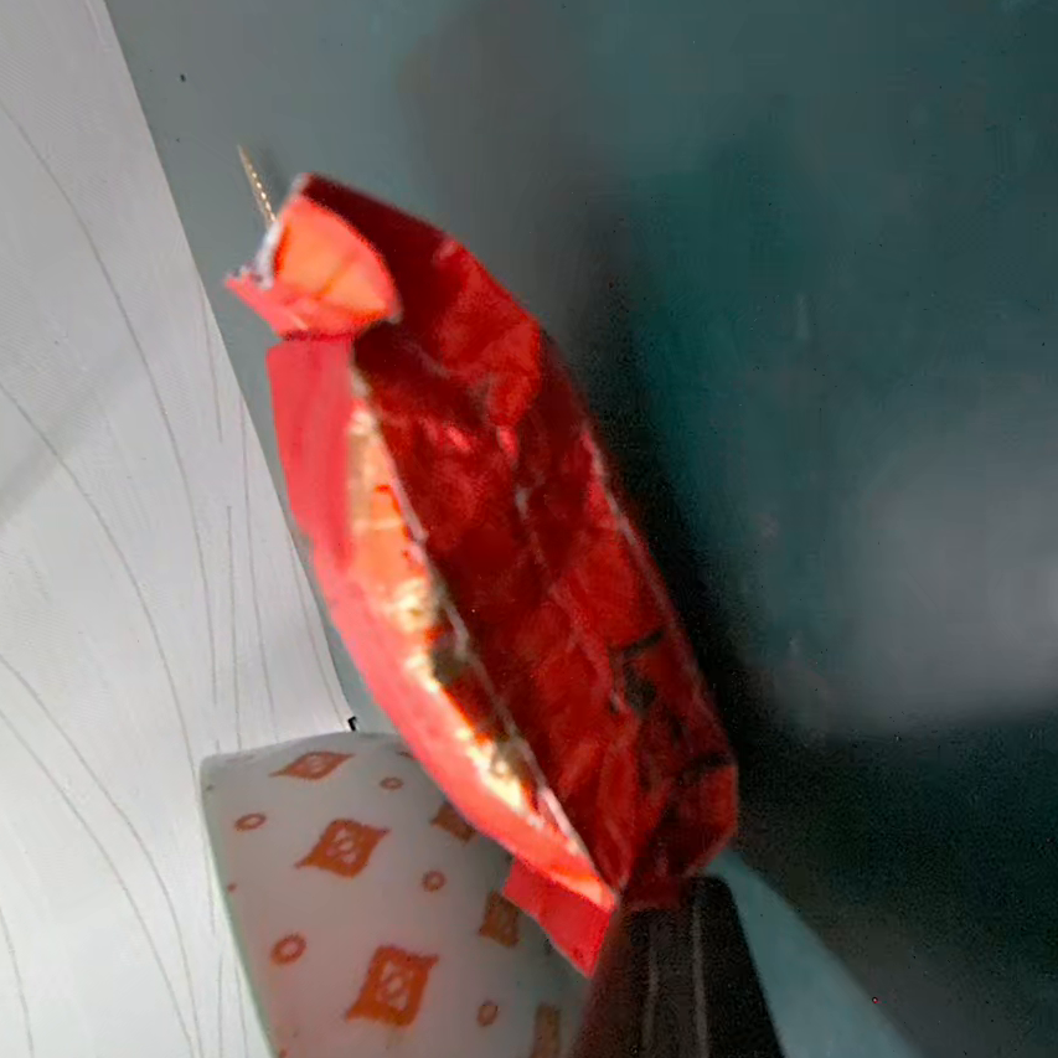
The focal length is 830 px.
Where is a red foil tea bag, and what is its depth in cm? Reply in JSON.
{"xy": [484, 569], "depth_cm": 8.1}
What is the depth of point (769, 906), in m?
0.103
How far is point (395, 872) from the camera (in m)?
0.134
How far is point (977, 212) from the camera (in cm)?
4.9
